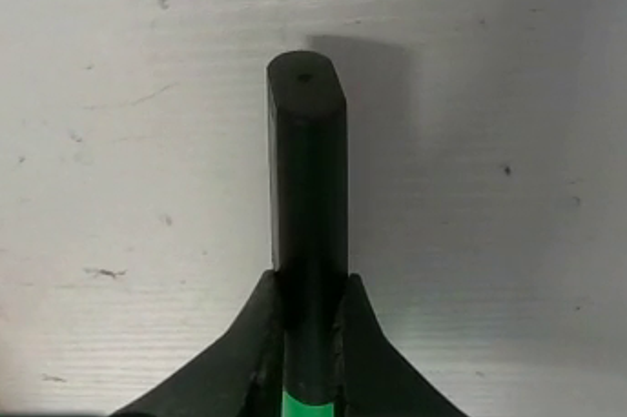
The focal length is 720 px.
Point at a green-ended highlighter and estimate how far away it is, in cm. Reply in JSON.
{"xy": [307, 102], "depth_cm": 12.1}
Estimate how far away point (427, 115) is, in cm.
14.3
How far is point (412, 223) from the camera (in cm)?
16.1
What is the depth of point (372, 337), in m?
0.107
